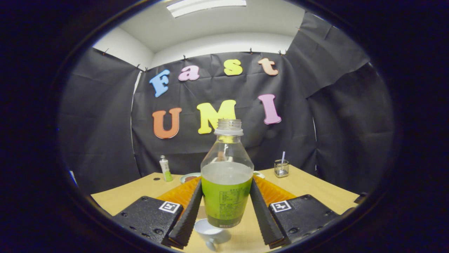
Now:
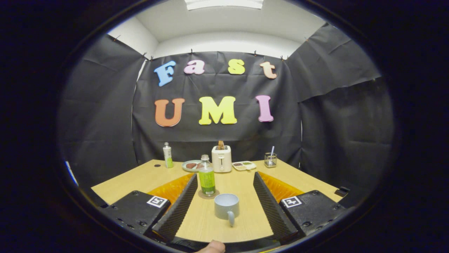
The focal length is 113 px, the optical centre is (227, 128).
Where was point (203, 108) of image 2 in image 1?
[202, 116]
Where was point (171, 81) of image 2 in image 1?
[166, 91]
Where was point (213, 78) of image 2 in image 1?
[209, 82]
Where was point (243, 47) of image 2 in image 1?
[238, 47]
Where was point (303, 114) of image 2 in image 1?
[314, 110]
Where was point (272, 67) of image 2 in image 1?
[271, 63]
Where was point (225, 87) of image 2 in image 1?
[223, 90]
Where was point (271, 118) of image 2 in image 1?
[279, 119]
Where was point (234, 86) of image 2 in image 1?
[233, 89]
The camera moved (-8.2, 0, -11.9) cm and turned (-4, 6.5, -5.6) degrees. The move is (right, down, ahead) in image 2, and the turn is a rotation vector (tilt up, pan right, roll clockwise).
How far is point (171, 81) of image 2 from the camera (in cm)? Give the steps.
In image 1: (166, 91)
Lens distortion: too large to triangulate
Depth ≈ 99.1 cm
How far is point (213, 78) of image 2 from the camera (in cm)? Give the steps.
In image 1: (209, 82)
Lens distortion: too large to triangulate
Depth ≈ 104.6 cm
